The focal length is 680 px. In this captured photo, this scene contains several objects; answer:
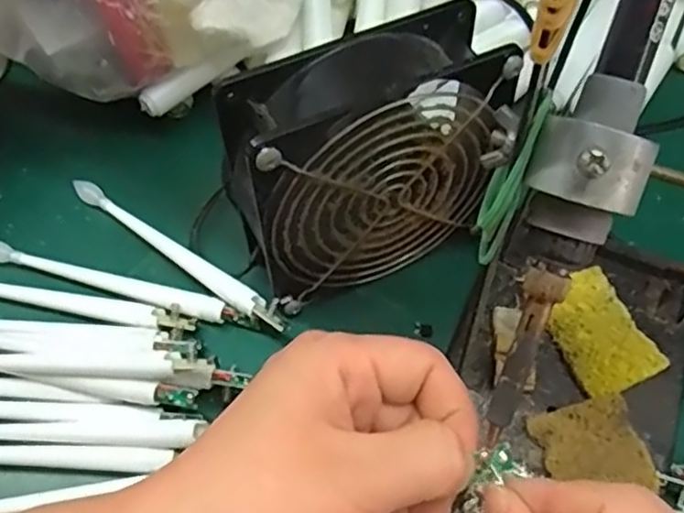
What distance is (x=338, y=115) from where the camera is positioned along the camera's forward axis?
0.797 ft

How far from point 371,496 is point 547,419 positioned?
122 millimetres

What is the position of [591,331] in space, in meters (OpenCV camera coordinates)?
(0.112, 0.034, 0.304)

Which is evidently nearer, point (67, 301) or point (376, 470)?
point (376, 470)

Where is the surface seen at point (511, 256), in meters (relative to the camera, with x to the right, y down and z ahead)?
(0.083, 0.000, 0.330)

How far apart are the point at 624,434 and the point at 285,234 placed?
6.29 inches

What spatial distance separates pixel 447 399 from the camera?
0.223m

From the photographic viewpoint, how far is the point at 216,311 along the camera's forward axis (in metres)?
0.326

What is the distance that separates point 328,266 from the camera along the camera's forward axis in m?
0.310

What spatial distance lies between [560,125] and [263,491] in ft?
0.418

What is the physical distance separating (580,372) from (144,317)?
0.202m

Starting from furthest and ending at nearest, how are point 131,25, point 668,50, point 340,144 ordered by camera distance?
1. point 668,50
2. point 131,25
3. point 340,144

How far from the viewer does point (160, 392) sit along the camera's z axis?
28.7 cm

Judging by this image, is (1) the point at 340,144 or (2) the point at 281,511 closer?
(2) the point at 281,511

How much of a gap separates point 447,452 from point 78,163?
28.6 centimetres

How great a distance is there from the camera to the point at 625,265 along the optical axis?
33.0 centimetres

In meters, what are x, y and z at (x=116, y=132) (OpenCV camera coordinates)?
(-0.130, -0.072, 0.391)

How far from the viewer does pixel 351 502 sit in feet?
0.614

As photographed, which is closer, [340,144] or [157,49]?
[340,144]

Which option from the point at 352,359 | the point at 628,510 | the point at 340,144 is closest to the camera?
the point at 628,510

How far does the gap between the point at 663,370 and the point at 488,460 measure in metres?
0.126

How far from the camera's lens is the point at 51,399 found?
303mm

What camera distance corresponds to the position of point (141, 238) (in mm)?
356
